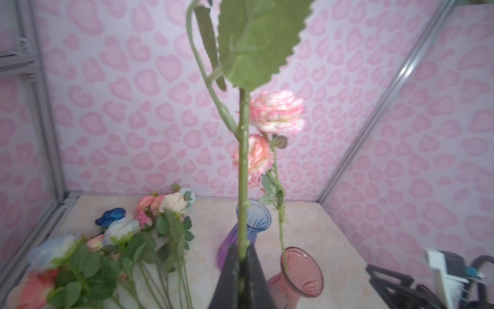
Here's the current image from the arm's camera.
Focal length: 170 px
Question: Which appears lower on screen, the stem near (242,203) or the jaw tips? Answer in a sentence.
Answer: In the photo, the jaw tips appear lower than the stem near (242,203).

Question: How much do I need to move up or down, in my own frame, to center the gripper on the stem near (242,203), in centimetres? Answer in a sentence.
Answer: The gripper's vertical error to the stem near (242,203), expressed in its own frame, is 3.0cm up.

